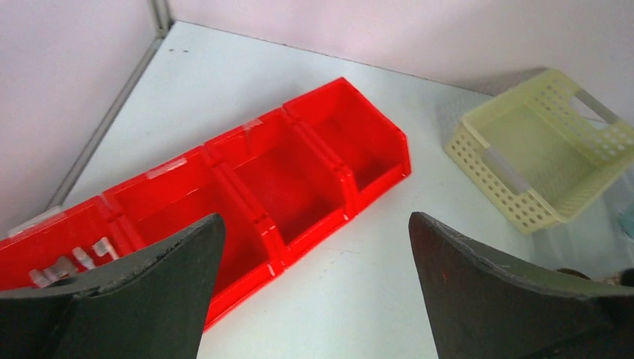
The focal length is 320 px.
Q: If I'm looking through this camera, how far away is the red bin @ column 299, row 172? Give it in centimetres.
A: 48.3
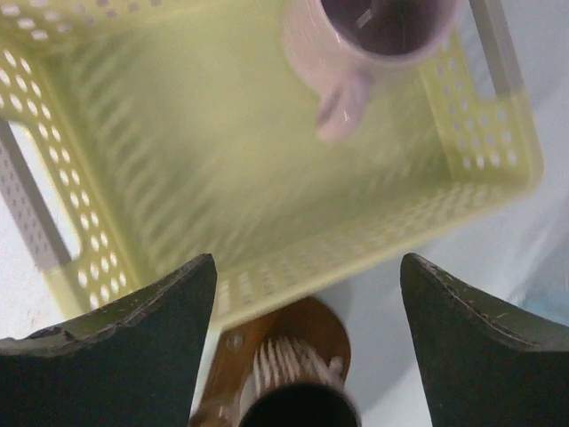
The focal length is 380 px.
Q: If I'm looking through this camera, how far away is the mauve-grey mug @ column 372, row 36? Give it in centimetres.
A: 29.1
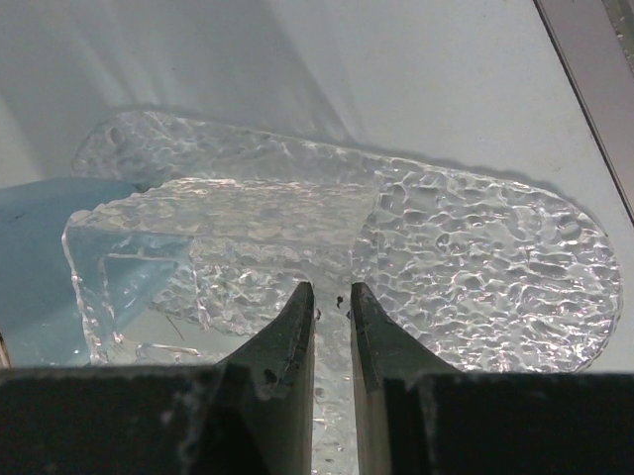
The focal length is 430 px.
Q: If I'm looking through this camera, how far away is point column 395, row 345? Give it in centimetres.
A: 8.7
